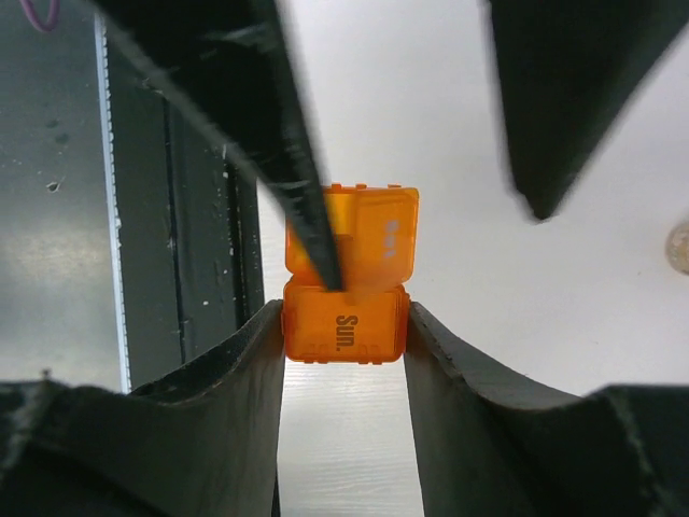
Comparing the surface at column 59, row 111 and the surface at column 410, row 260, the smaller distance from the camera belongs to the surface at column 410, row 260.
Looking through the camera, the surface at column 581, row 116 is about 3.2 inches away.
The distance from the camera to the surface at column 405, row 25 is 15.9 inches.
